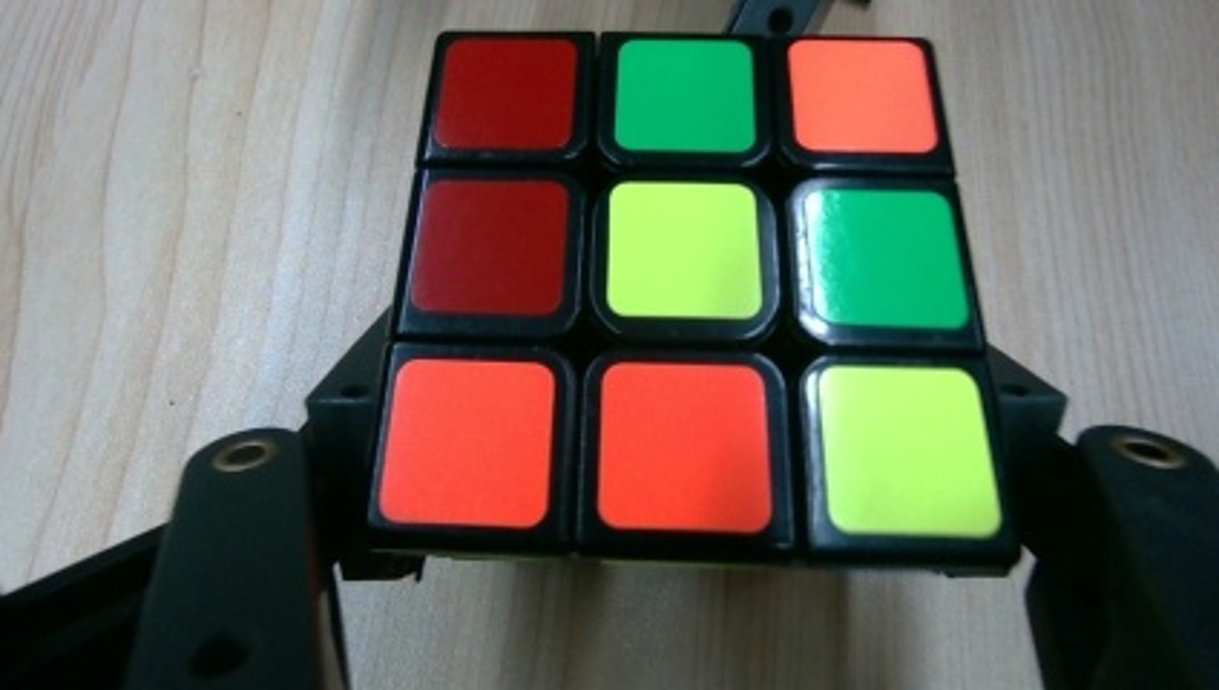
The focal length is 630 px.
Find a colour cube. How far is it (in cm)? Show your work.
Location: (688, 378)
Opposite edges: (399, 288), (976, 306)
Apparent size = √((976 - 399)² + (306 - 288)²) = 577 px
True size ≈ 5.2 cm
Depth = focal length · true size / apparent size = 630 · 5.2 / 577 = 5.7 cm
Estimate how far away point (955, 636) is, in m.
0.100
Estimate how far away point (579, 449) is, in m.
0.052
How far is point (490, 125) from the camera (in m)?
0.062
